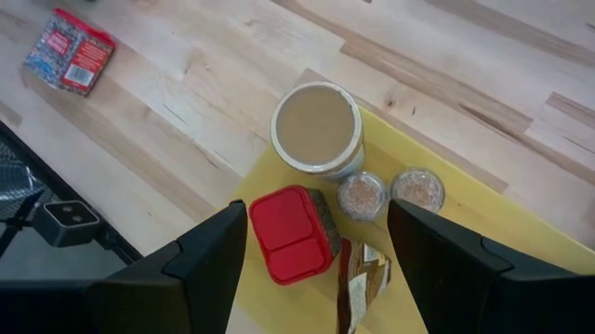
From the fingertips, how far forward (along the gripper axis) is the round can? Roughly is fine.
4 inches
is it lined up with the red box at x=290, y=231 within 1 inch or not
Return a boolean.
false
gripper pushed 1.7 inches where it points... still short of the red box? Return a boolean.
true
